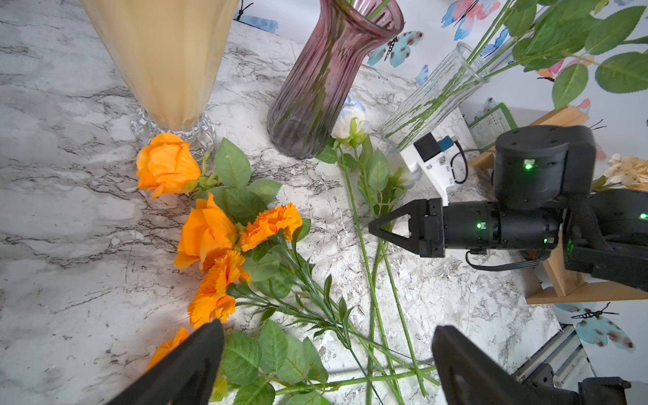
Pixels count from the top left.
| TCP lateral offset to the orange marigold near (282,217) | 0.047 m to the left |
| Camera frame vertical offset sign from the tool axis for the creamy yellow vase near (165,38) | up |
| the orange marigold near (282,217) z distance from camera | 0.239 m |
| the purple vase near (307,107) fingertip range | 0.266 m |
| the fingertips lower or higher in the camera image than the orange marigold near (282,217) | lower |
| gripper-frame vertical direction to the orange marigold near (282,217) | down |
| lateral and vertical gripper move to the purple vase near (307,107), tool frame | 0.026 m to the left; 0.062 m up |
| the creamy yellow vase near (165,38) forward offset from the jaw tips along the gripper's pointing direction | 0.131 m |
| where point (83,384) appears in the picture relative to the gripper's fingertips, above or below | below |
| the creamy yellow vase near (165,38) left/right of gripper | left |
